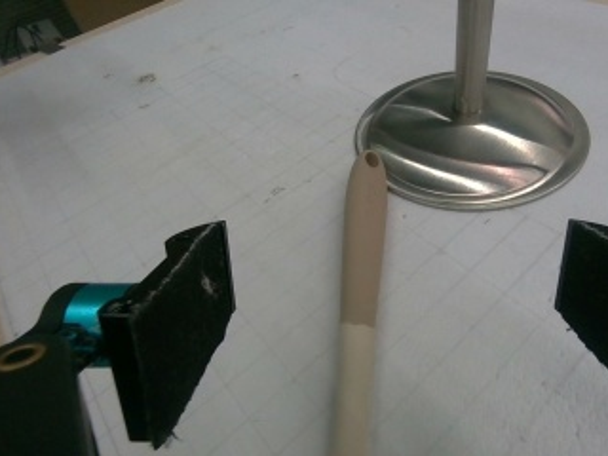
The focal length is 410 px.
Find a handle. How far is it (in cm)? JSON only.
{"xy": [367, 192], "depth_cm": 22.6}
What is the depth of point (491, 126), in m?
0.261
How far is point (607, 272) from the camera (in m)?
0.080
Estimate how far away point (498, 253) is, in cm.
20.7
